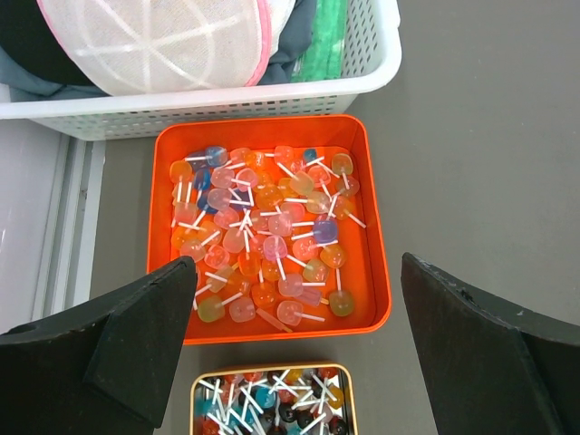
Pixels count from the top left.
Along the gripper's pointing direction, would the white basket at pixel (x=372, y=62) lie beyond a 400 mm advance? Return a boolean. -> False
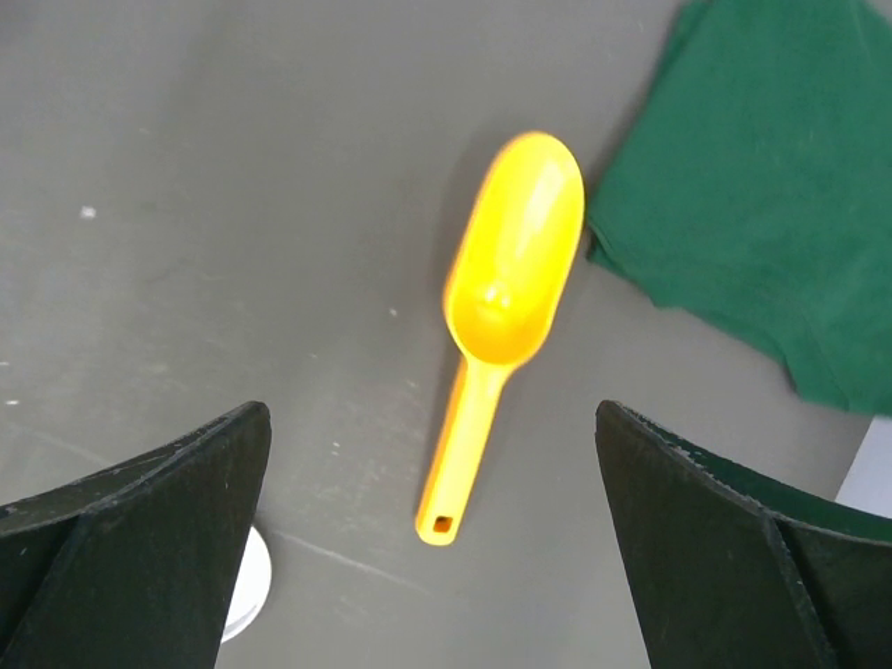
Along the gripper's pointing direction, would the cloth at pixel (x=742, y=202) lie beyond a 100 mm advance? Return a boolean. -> True
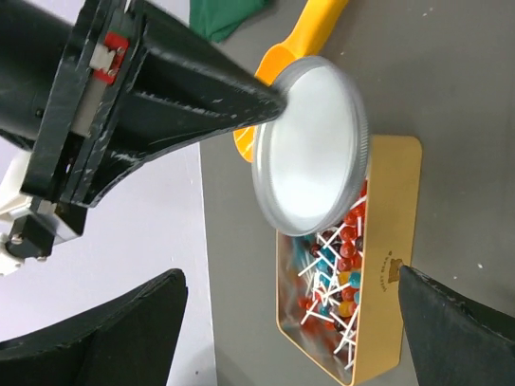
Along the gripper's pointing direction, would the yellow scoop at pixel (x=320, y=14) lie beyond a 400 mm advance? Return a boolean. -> False
